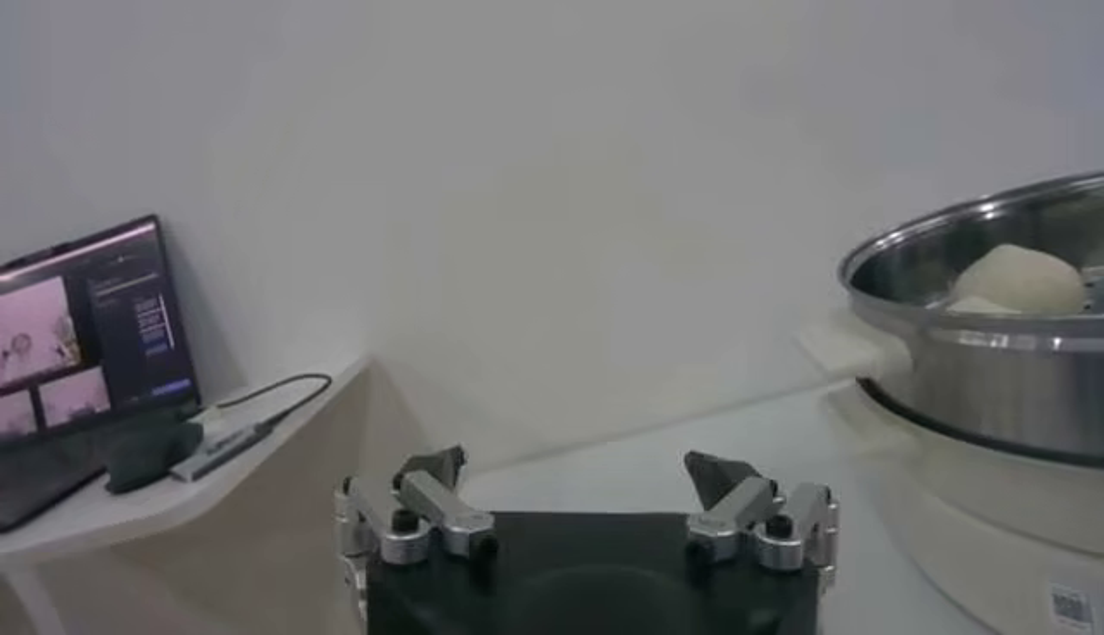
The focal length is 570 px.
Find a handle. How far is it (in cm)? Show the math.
Position in the image: (853, 349)
Edge pixels: (799, 344), (904, 344)
Apparent size = 904 − 799 = 105 px
Actual size ≈ 6.0 cm
Distance from the camera = focal length × actual size ÷ apparent size = 570 × 6.0 ÷ 105 = 32.6 cm
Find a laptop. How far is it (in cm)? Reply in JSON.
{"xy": [97, 373], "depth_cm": 74.7}
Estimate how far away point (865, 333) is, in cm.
34.3
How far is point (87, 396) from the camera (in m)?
0.749
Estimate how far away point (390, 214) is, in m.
0.705
